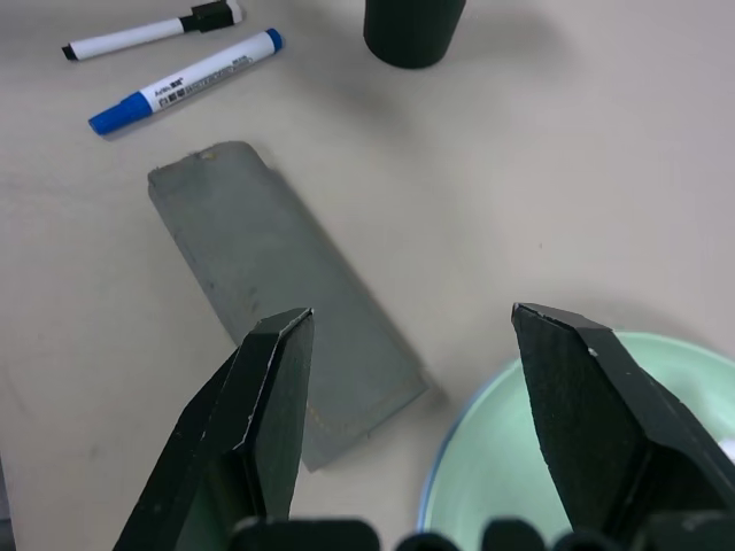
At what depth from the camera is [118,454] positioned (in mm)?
178

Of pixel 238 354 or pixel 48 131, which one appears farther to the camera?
pixel 48 131

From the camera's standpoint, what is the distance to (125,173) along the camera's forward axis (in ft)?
0.767

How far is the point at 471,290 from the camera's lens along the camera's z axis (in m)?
0.223

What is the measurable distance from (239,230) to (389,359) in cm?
9.4

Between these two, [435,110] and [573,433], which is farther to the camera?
[435,110]

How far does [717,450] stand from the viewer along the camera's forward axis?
6.1 centimetres

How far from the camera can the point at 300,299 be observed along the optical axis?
0.207m

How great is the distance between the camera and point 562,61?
11.62 inches

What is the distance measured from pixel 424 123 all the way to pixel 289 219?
104mm

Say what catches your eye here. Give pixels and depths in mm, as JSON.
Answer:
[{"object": "pale green plate", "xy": [494, 471], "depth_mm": 192}]

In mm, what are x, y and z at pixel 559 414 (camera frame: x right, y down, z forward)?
(35, 25, 79)

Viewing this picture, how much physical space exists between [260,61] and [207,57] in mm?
32

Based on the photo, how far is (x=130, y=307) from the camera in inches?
8.10

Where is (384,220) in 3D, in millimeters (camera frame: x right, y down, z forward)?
(11, -28, 236)

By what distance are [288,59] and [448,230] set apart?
0.481 feet

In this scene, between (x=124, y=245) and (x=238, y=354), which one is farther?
(x=124, y=245)

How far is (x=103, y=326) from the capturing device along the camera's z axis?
0.201 m
